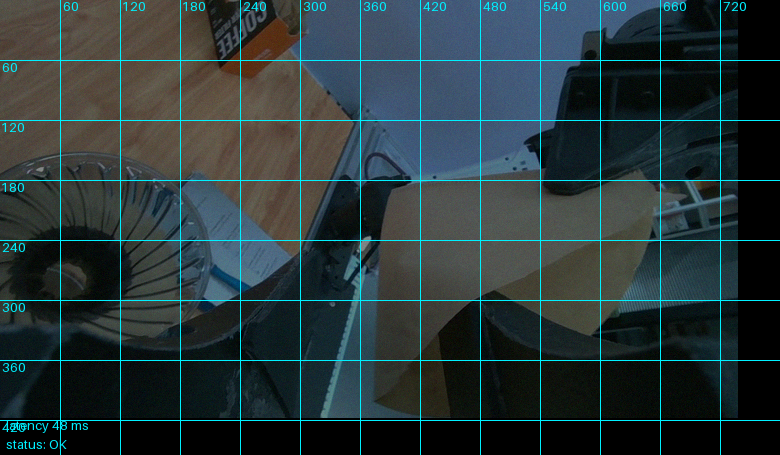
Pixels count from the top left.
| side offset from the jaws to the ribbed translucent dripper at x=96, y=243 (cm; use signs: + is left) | +17.5 |
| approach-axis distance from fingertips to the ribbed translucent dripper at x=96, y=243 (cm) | 5.1 |
